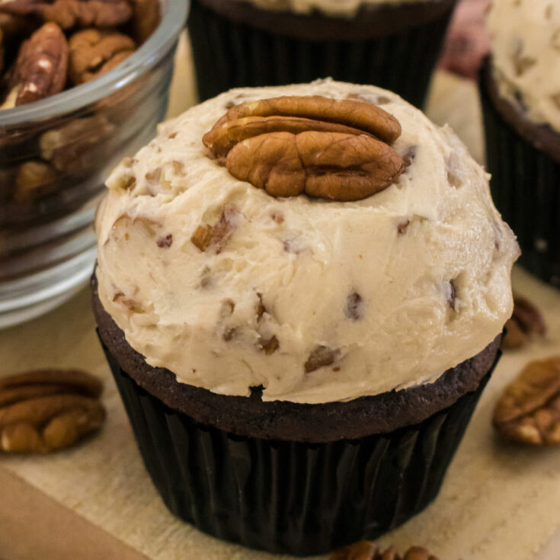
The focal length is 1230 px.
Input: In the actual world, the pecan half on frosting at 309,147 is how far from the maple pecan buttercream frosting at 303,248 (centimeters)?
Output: 1.7 cm
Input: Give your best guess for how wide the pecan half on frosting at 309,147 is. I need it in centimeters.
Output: 1.6 cm
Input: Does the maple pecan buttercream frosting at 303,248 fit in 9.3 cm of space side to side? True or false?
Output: true
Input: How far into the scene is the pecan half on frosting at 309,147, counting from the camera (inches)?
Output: 7.6 in
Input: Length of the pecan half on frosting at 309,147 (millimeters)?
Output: 32 mm
